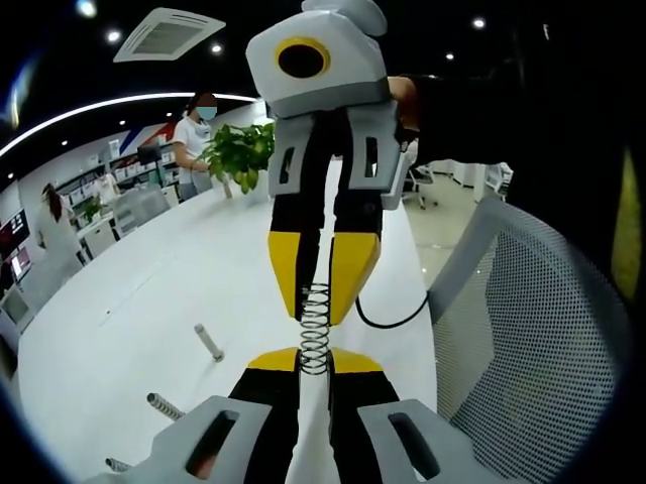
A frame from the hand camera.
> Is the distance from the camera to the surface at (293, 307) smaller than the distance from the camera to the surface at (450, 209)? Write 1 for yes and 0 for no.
1
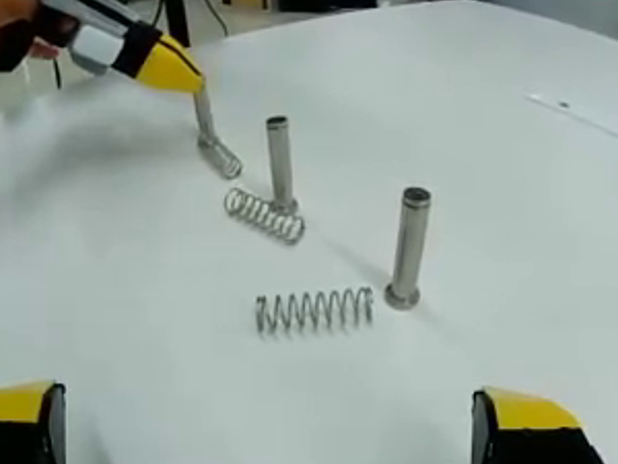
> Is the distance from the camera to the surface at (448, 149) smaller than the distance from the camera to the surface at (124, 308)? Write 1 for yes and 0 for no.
0
